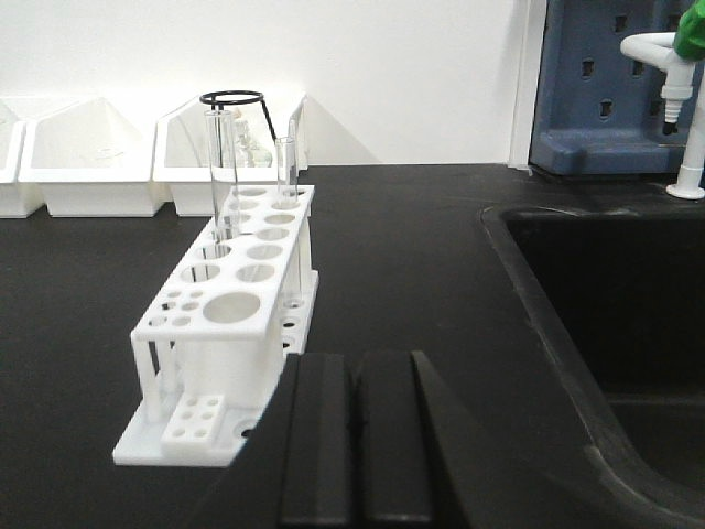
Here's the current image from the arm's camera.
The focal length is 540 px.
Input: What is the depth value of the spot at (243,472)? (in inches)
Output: 3.0 inches
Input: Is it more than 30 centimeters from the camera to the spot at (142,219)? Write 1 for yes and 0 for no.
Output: 1
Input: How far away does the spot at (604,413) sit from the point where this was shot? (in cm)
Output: 35.2 centimeters
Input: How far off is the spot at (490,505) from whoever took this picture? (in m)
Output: 0.067 meters
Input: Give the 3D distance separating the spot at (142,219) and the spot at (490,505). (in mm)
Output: 663 millimeters
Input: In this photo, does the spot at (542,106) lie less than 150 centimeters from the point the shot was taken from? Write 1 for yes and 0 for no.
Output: 1
